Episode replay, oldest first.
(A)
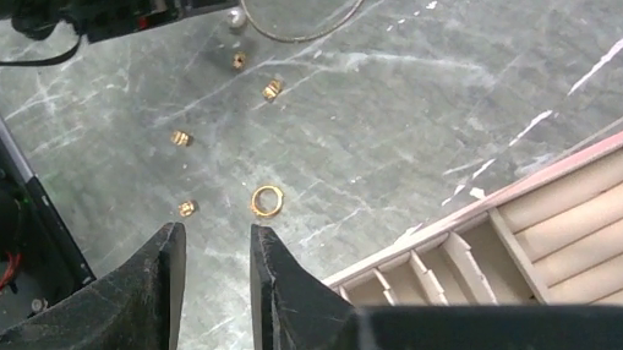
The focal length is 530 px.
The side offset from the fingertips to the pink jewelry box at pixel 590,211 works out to 6.5 inches right.
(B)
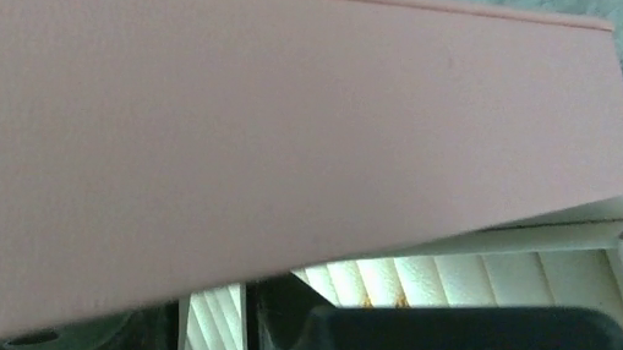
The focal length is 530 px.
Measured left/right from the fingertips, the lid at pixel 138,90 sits 0.1 inches left.
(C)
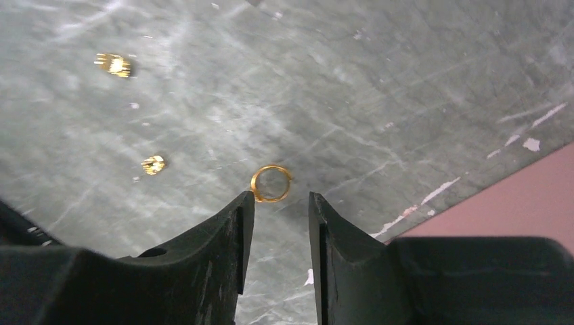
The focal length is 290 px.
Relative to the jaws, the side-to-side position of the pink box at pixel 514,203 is 5.1 inches right.
